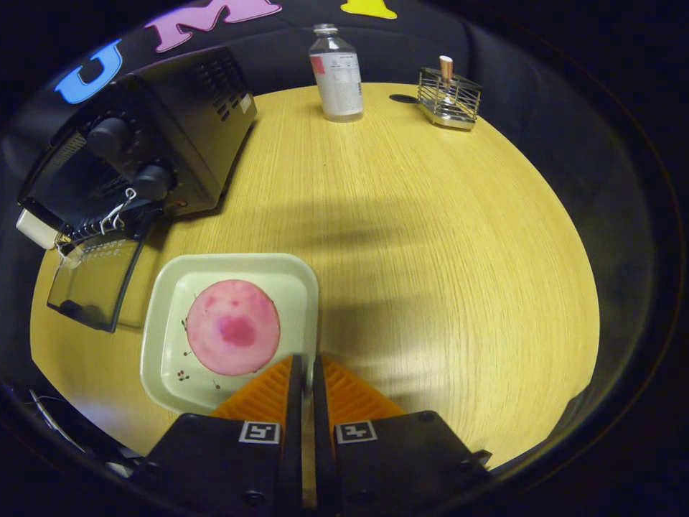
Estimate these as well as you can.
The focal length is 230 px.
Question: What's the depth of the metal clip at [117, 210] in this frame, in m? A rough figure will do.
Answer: About 0.15 m.

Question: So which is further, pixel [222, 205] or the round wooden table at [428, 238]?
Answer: Pixel [222, 205], by depth.

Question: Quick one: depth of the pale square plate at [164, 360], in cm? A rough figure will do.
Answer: Maybe 14 cm.

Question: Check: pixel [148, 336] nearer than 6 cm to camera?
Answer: No

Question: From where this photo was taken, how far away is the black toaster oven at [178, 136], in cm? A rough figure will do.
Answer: Its depth is about 12 cm.

